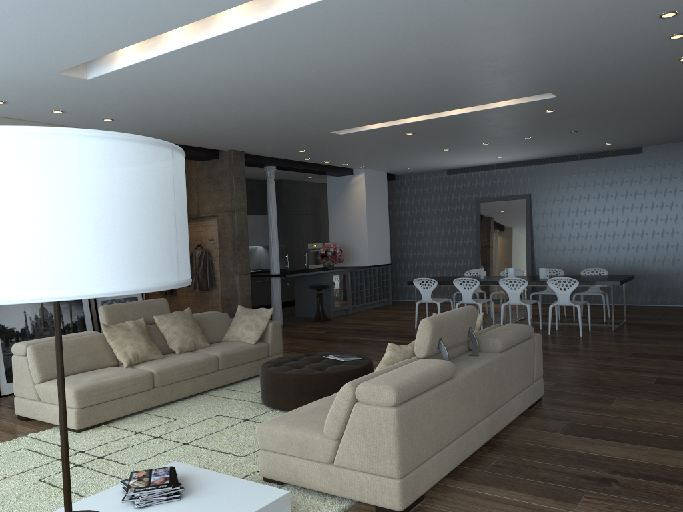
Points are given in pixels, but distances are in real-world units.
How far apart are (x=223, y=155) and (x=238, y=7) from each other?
5.38 metres

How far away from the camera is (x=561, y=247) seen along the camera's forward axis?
1202 centimetres

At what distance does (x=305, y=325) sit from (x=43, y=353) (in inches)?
232

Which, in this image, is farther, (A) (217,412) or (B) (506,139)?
(B) (506,139)

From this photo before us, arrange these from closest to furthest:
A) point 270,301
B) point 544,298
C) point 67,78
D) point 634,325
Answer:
point 67,78 < point 634,325 < point 544,298 < point 270,301

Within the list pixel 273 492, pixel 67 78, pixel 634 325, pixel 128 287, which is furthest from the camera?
pixel 634 325

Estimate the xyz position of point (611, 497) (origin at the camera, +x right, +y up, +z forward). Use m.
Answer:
(1.47, -1.31, 3.22)

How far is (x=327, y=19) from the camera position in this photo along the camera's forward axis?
4080 mm

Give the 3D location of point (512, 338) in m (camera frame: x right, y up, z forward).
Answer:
(1.31, -0.63, 4.52)

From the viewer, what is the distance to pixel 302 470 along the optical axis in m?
3.41

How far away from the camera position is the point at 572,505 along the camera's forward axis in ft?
10.3

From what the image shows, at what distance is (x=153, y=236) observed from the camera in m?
1.41

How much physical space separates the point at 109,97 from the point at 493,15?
378 cm

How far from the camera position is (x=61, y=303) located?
689 cm

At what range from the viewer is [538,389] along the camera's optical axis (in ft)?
16.4

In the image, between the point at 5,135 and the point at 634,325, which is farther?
the point at 634,325

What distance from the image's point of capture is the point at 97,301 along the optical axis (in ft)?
23.9

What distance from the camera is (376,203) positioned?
507 inches

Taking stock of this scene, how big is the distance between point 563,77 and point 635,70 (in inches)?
26.5

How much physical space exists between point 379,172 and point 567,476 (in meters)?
10.0

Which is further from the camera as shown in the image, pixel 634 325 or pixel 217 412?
pixel 634 325

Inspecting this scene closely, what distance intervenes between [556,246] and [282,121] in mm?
7113

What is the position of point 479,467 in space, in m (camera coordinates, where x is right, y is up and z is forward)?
(0.87, -1.33, 3.72)
